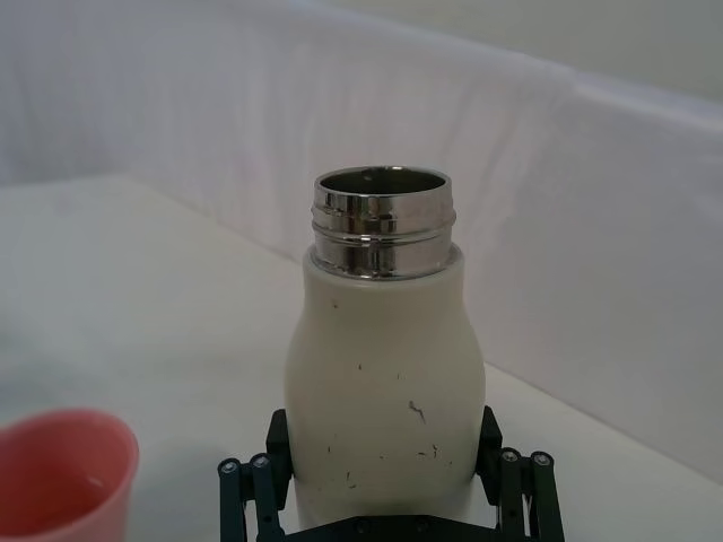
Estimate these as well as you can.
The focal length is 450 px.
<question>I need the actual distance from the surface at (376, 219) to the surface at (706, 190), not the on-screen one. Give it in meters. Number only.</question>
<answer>0.356</answer>
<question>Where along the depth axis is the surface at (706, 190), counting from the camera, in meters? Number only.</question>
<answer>0.348</answer>
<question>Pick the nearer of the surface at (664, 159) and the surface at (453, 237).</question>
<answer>surface at (664, 159)</answer>
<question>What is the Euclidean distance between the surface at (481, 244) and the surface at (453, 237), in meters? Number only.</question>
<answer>0.031</answer>
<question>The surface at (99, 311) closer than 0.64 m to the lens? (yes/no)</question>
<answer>Yes</answer>
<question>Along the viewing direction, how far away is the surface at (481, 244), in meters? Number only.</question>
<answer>0.454</answer>
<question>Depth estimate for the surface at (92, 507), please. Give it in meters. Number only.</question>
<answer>0.244</answer>
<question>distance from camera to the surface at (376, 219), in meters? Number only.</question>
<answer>0.118</answer>
